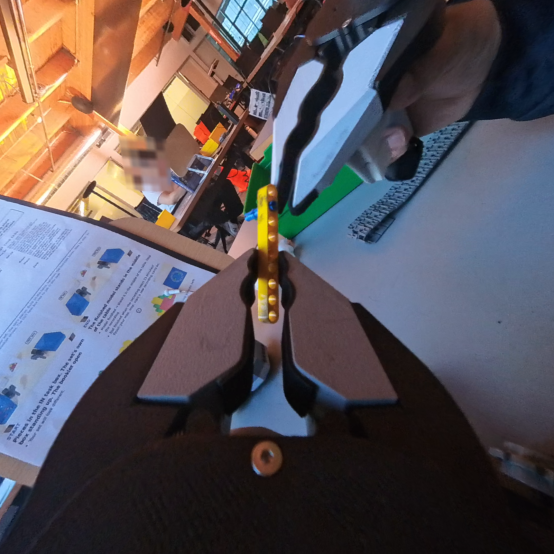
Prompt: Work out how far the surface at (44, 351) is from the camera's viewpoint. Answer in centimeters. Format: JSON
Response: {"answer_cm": 31.2}

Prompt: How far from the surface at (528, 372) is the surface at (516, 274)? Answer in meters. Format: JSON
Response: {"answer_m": 0.072}

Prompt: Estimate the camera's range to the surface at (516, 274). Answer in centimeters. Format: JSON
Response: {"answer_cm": 19.7}

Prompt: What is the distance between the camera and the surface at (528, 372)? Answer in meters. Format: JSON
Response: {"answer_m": 0.165}

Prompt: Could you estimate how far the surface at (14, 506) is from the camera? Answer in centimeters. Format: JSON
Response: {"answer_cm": 120.8}

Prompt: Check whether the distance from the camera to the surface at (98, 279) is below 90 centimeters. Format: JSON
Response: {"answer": true}

